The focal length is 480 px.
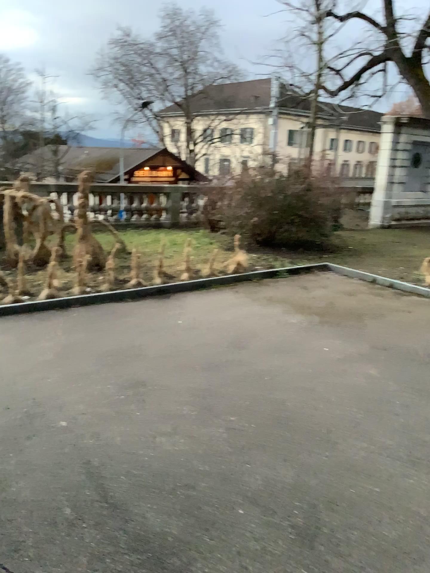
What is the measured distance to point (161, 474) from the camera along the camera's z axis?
237 centimetres

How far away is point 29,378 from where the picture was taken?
3328 millimetres

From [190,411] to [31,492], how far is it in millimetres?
1051

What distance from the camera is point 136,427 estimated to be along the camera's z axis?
2779 mm

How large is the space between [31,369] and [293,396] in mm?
1885

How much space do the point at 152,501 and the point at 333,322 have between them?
301 centimetres

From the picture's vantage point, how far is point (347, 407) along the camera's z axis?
310cm

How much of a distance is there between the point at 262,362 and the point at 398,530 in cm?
178

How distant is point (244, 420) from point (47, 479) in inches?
45.7

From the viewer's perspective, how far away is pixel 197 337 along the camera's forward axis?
421 cm

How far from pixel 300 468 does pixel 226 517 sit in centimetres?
54

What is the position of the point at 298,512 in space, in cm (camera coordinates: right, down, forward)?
(38, 105, 215)

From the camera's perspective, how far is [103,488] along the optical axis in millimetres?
2256

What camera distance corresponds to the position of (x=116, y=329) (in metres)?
4.35

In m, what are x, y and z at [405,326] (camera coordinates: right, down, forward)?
(1.87, 0.46, 4.65)

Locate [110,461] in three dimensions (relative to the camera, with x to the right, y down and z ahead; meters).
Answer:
(-0.54, 0.93, 2.46)

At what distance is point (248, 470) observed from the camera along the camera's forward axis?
2.44 m

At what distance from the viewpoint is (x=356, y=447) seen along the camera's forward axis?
8.75 feet
